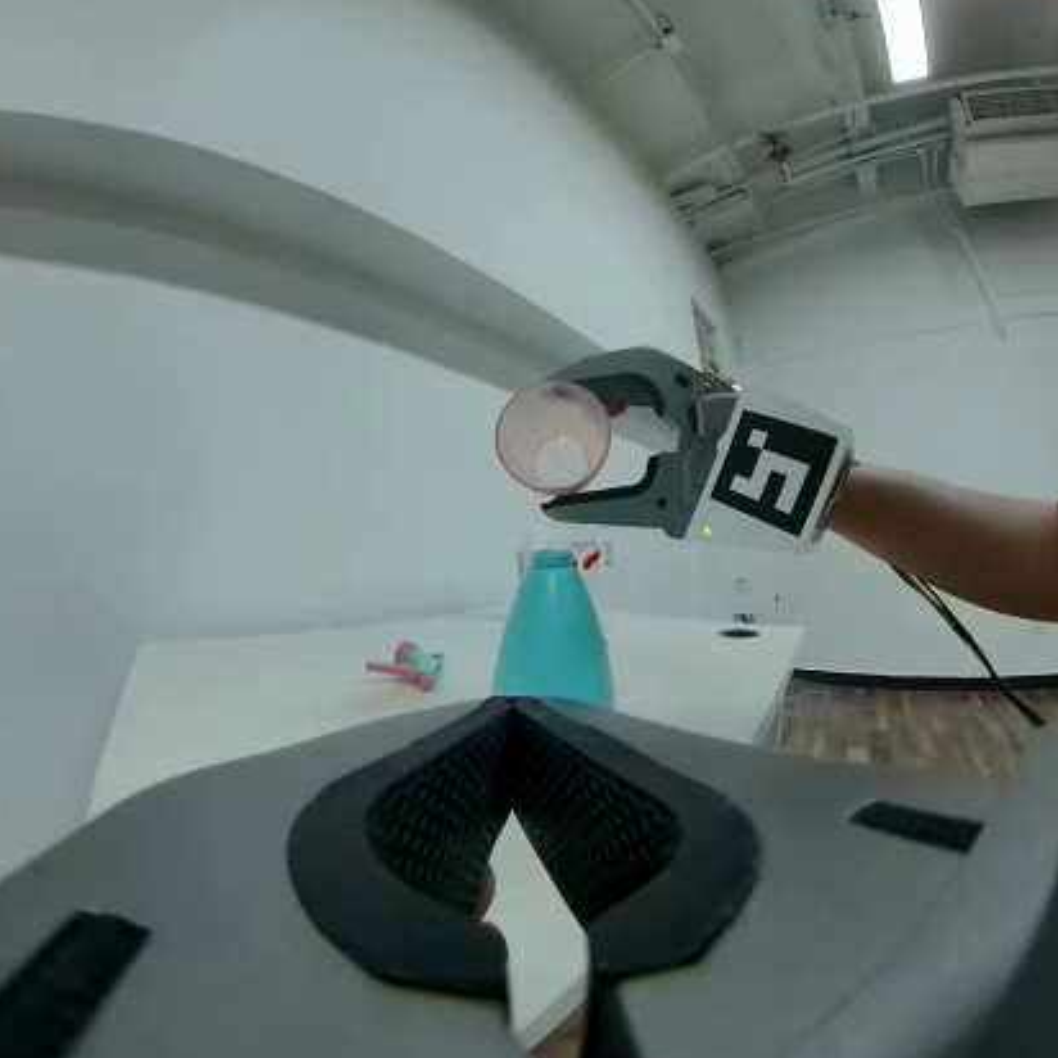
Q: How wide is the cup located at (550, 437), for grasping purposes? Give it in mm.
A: 79 millimetres
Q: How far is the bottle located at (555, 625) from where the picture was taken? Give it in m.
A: 0.214 metres
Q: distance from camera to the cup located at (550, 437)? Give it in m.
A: 0.268 metres
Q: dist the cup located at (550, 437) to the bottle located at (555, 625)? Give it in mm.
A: 128 millimetres
